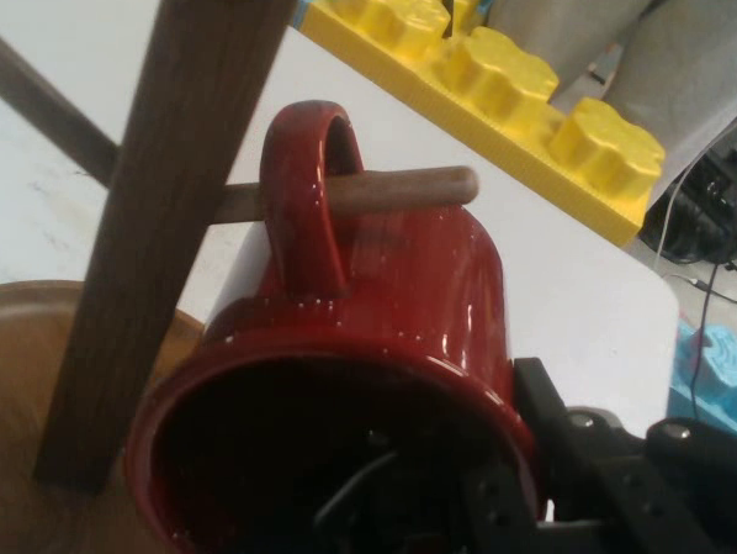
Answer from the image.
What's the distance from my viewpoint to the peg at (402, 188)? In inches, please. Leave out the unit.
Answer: 6.9
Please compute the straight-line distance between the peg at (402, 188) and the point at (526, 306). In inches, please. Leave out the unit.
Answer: 11.6
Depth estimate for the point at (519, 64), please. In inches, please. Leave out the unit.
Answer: 33.9
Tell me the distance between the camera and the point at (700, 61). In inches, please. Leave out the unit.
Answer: 35.5
